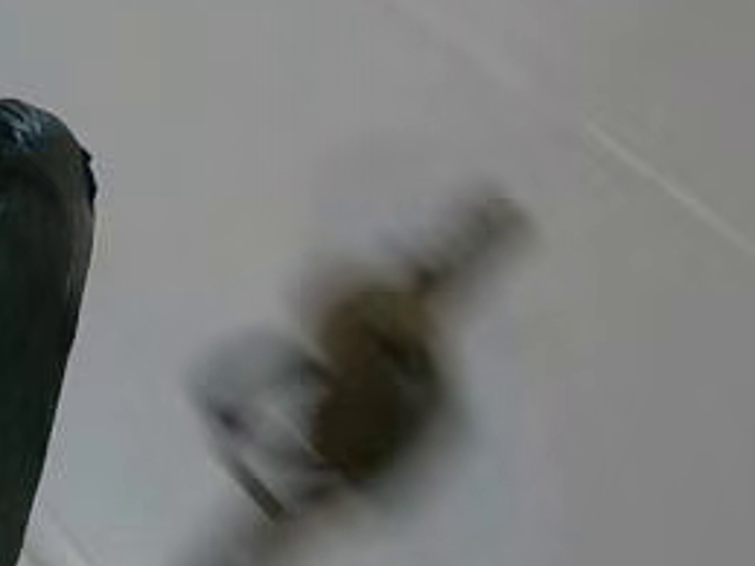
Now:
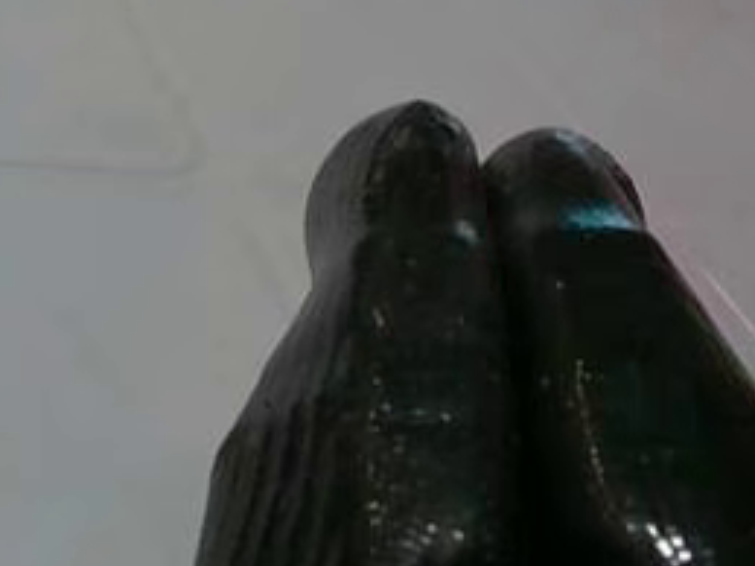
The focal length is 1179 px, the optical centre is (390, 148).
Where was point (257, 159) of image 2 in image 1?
out of view
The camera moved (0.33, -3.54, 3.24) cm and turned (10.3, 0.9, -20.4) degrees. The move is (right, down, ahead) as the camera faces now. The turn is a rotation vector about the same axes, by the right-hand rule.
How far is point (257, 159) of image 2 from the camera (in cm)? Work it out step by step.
Same point in image 1: out of view, so can't triangulate
Depth by eye ≈ 25.5 cm
